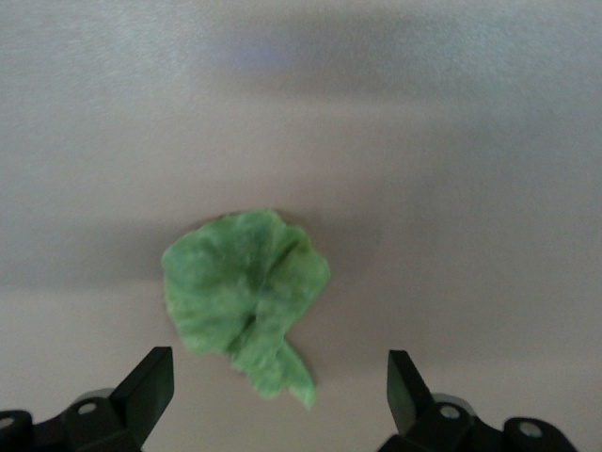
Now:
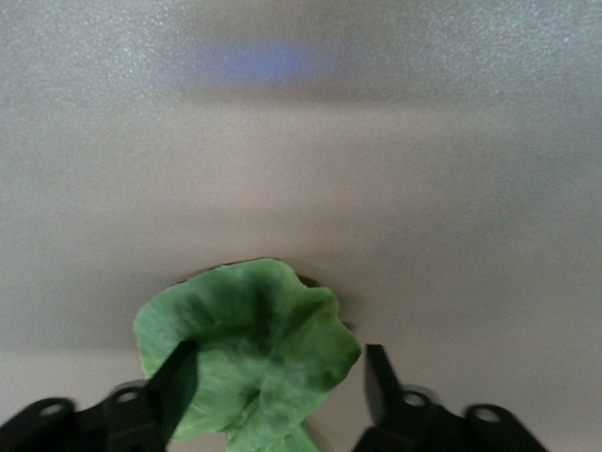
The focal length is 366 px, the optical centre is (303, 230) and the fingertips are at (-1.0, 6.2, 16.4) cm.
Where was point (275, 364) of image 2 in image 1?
[267, 290]
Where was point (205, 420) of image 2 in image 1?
[214, 336]
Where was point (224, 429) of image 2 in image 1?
[229, 349]
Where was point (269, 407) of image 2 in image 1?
[264, 322]
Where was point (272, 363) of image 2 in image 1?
[264, 291]
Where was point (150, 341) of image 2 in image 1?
[173, 276]
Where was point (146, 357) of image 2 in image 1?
[169, 290]
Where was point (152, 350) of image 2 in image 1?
[174, 284]
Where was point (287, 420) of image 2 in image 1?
[279, 329]
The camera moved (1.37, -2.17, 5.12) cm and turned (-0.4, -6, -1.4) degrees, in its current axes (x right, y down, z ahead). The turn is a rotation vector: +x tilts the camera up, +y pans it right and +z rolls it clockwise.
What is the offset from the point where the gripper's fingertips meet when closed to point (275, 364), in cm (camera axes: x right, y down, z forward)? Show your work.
In image 1: (267, 290)
Lens distortion: small
Without the rotation = (267, 290) rotated by (0.4, 6, 1.4) degrees = (304, 287)
Parallax in y = 287 - 364 = -77 px
Pixels from centre = 287 - 230 = 57 px
Depth = (focal length · move down - pixels from centre · move ahead) / parallax = (366 · (-2.17) - 57 · 5.12) / (-77) = (-794.22 - 291.84) / (-77) = -1086.06 / (-77) = 14.1 cm
Right of the camera = (x - centre x) · depth / focal length = (275 - 303) · 14.1 / 366 = -1.1 cm
Down from the camera = (y - centre y) · depth / focal length = (364 - 230) · 14.1 / 366 = 5.2 cm
From the fingertips = (right, down, depth) - fingertips = (-1.1, 5.2, 14.1) - (-1.0, 6.2, 16.4) = (-0.1, -1.0, -2.3) cm
Would closing now pinch that exact spot? maybe
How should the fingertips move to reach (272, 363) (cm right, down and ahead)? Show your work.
In image 1: (264, 291)
Lens distortion: small
Without the rotation = (264, 291) rotated by (0.4, 6, 1.4) degrees = (301, 288)
Parallax in y = 288 - 363 = -75 px
Pixels from centre = 288 - 230 = 58 px
Depth = (focal length · move down - pixels from centre · move ahead) / parallax = (366 · (-2.17) - 58 · 5.12) / (-75) = (-794.22 - 296.96) / (-75) = -1091.18 / (-75) = 14.5 cm
Right of the camera = (x - centre x) · depth / focal length = (272 - 303) · 14.5 / 366 = -1.2 cm
Down from the camera = (y - centre y) · depth / focal length = (363 - 230) · 14.5 / 366 = 5.3 cm
From the fingertips = (right, down, depth) - fingertips = (-1.2, 5.3, 14.5) - (-1.0, 6.2, 16.4) = (-0.2, -0.9, -1.9) cm
Would closing now pinch that exact spot? maybe
